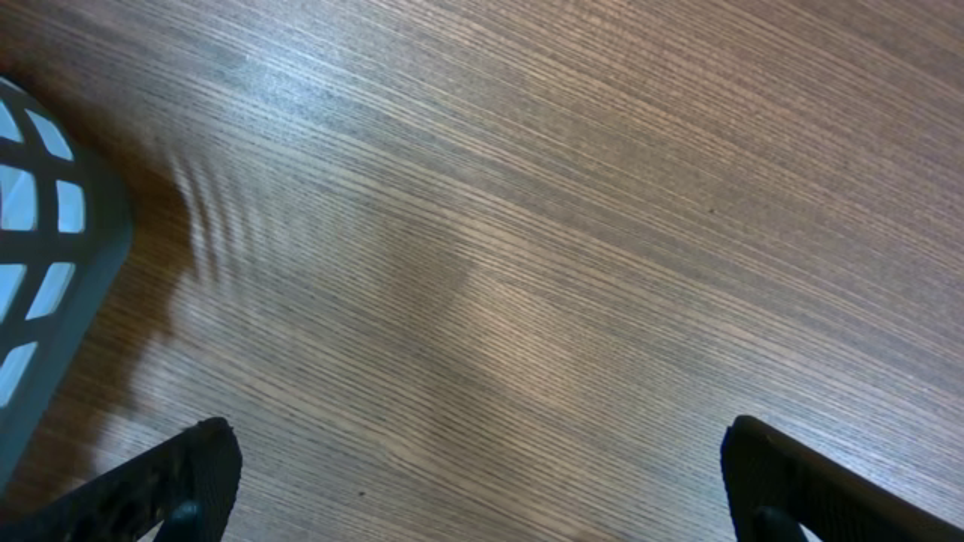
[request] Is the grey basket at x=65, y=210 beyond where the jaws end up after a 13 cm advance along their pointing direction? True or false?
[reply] False.
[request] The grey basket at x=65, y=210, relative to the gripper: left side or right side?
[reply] left
